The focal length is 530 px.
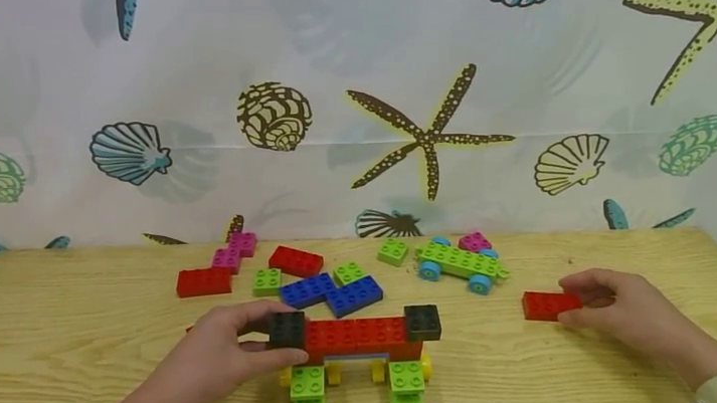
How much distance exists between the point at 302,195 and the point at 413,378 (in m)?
0.282

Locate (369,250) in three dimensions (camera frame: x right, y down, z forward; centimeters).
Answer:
(1.6, 7.2, 72.7)

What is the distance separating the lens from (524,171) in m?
0.673

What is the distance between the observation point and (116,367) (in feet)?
1.990

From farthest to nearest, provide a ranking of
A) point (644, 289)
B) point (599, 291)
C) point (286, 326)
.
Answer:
point (599, 291), point (644, 289), point (286, 326)

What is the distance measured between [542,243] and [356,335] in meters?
0.352

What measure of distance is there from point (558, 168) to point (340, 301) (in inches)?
12.88

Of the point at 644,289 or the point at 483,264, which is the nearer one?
the point at 644,289

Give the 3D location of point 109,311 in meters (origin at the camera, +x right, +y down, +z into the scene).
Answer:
(-0.301, 0.147, 0.664)

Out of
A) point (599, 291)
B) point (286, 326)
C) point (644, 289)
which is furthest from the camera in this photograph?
point (599, 291)

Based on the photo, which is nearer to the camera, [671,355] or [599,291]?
[671,355]

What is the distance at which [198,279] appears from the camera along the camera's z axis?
0.677 meters

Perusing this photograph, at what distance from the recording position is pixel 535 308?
0.645 metres

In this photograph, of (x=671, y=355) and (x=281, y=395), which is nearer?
(x=671, y=355)

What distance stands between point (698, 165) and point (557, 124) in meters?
0.218

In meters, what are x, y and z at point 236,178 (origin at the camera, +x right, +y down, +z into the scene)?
(-0.149, -0.032, 0.658)

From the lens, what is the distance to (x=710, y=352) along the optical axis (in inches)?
19.41

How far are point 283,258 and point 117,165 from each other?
239 millimetres

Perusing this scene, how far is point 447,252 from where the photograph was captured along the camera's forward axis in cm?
69.0

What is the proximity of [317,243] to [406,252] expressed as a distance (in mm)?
124

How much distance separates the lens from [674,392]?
1.910 ft

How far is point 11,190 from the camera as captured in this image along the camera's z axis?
66.1 cm

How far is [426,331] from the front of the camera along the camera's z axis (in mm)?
513
